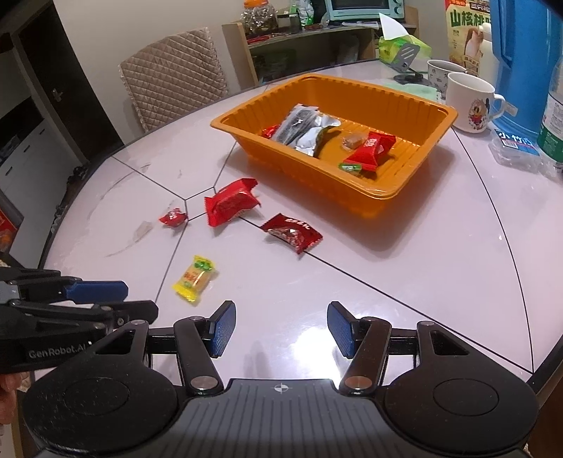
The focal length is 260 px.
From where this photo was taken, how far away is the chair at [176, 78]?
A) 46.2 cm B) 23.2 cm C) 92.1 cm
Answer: C
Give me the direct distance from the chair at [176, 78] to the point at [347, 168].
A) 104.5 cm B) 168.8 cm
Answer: A
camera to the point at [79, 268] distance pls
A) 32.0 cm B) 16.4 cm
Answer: A
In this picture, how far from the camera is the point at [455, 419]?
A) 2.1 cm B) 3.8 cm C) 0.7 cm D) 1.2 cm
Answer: B
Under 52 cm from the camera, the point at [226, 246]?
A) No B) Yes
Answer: B
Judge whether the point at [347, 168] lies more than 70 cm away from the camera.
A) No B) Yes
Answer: A
